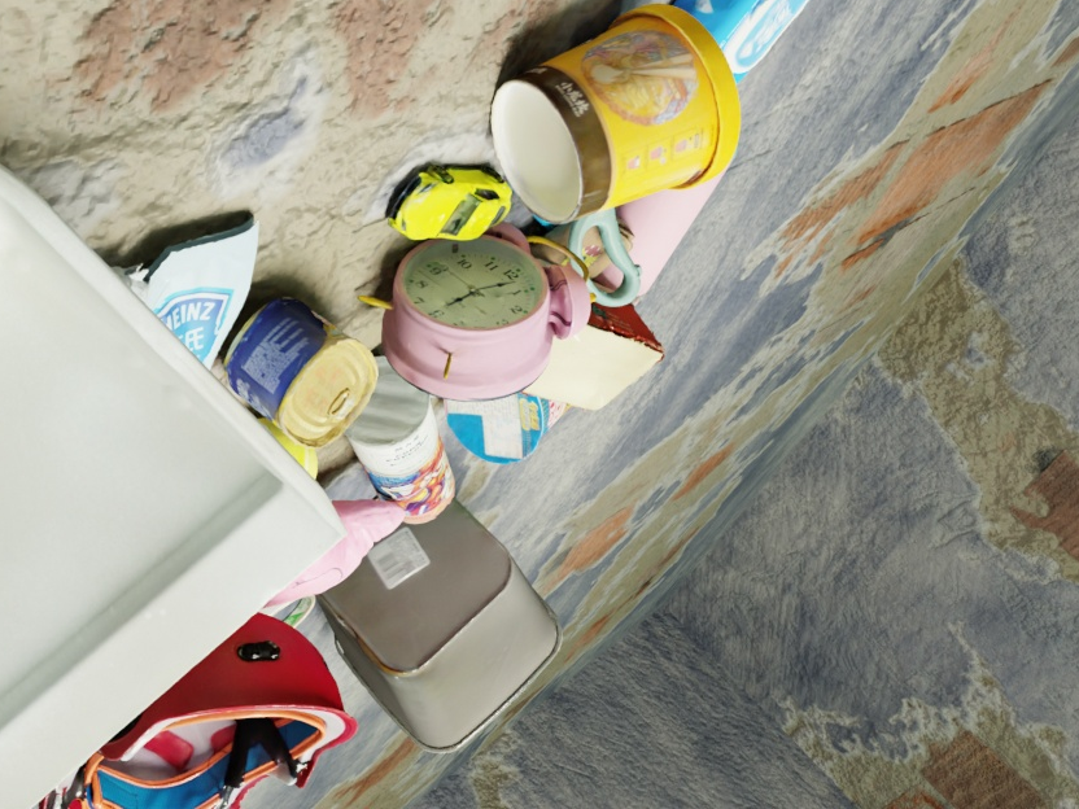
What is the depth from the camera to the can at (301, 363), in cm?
74.2
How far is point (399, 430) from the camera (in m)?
0.914
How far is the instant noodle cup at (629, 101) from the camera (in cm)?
74.0
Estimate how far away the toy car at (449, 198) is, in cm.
76.6
